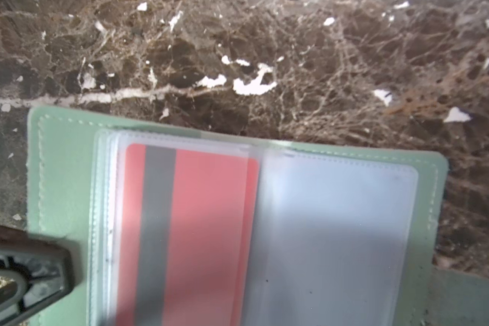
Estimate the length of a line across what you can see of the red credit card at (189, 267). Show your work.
Real size ≈ 5.4 cm
Opposite edges: (118, 261), (246, 272)
Size in pixels = √((246 - 118)² + (272 - 261)²) = 128 px
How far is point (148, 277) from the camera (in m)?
0.093
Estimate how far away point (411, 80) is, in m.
0.109
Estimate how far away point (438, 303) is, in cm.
10.4
